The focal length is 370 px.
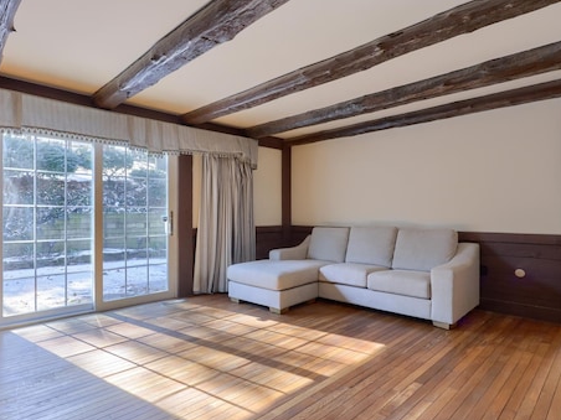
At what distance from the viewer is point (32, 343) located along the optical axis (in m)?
2.93

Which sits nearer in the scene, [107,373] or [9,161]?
[107,373]

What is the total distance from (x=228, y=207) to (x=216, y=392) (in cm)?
303

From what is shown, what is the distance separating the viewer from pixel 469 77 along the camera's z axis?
3292 mm

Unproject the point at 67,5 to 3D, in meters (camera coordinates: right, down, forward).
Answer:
(-1.27, -1.21, 2.14)

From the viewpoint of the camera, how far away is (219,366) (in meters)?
2.61

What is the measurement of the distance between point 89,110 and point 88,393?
2.74m

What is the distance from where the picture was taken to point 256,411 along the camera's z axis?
6.63ft

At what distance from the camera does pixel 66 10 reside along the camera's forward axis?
220 cm

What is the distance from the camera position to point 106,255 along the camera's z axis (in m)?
3.95

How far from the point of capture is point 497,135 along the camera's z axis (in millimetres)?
4145

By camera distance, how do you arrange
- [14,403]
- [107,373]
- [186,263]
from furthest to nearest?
[186,263]
[107,373]
[14,403]

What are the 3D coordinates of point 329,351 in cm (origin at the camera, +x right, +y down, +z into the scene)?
(38, 111, 295)

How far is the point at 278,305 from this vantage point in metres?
3.99

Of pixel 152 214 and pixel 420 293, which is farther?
pixel 152 214

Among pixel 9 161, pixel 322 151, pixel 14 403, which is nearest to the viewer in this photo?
pixel 14 403

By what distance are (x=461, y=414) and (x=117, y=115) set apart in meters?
3.91

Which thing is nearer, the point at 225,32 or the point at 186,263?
the point at 225,32

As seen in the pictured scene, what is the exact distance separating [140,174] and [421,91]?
10.2 ft

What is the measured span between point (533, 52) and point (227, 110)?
2.76m

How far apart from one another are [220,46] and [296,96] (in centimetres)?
134

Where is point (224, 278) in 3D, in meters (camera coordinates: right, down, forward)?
(-0.77, 0.92, 4.96)

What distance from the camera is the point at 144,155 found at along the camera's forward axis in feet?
14.1
